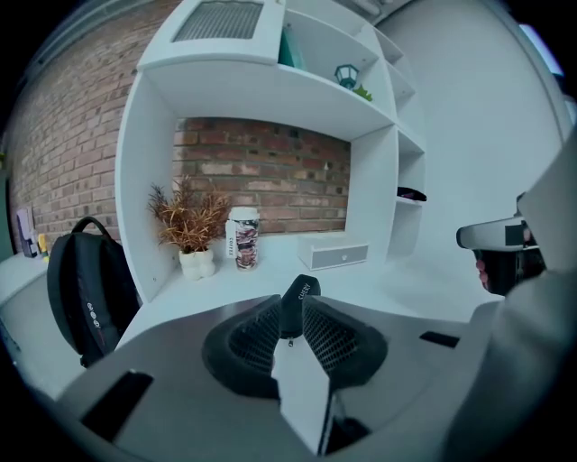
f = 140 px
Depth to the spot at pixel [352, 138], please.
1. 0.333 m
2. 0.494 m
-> 2.
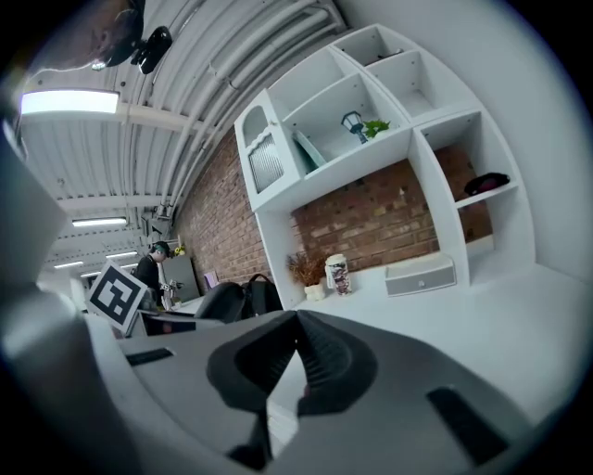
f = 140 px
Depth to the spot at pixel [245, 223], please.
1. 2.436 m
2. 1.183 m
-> 2.
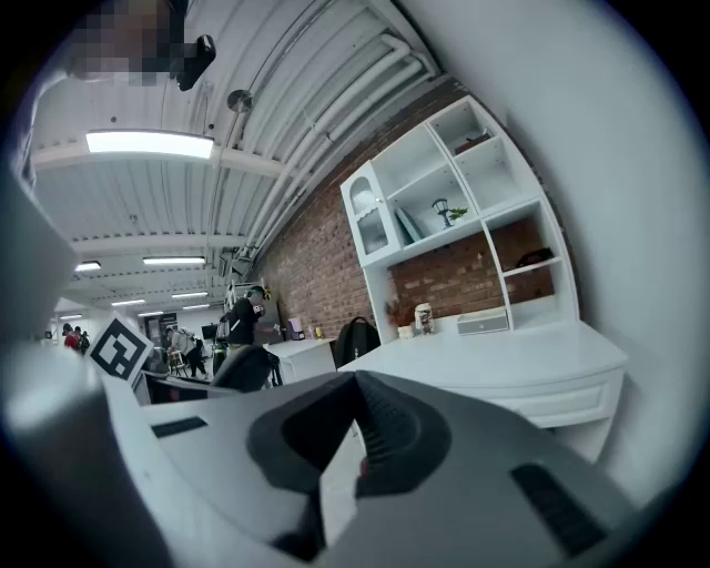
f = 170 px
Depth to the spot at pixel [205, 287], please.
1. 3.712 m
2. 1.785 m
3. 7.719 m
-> 1.
